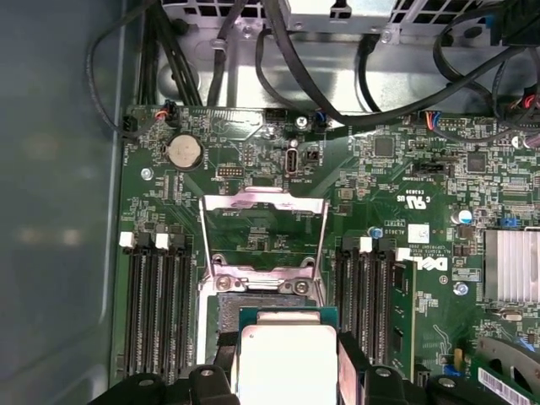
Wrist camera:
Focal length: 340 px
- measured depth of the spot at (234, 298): 199 millimetres.
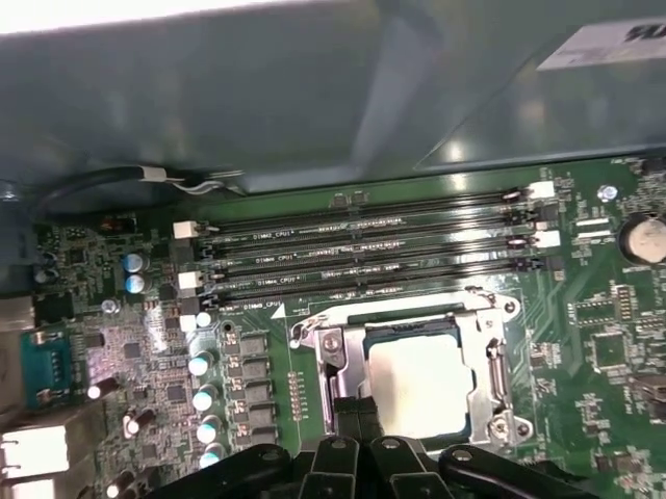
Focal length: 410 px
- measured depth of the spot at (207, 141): 115 millimetres.
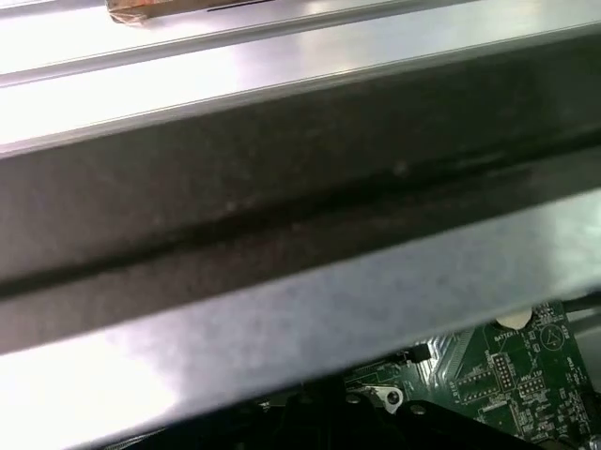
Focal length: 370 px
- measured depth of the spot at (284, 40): 216 millimetres.
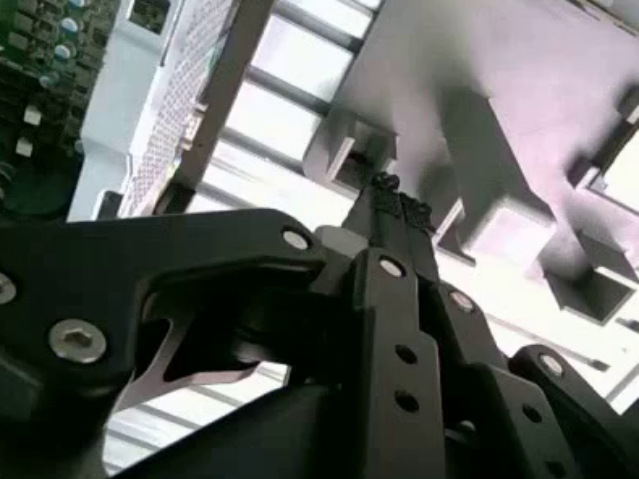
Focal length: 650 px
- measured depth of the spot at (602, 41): 337 millimetres.
